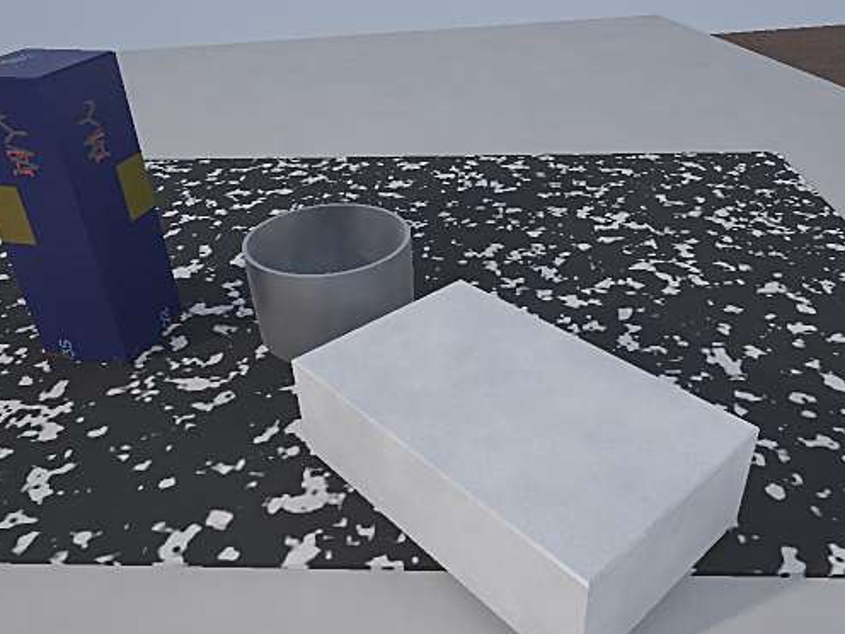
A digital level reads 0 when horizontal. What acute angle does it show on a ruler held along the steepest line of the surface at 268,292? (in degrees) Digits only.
89
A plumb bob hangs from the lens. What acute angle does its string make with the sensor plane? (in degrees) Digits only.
32
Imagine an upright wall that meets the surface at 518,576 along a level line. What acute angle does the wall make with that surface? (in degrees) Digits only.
0
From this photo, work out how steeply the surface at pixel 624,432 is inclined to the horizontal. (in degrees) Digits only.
0
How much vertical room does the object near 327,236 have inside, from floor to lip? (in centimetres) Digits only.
3.9
